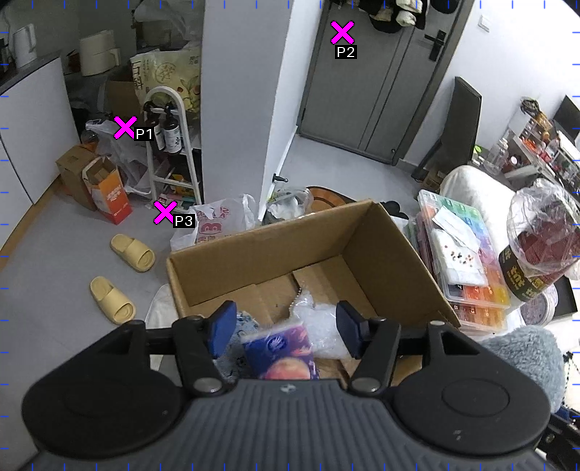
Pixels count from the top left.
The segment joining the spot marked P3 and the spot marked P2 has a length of 1.385m.
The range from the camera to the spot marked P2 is 1.174m.
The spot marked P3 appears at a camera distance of 1.187m.
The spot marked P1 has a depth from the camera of 1.005m.
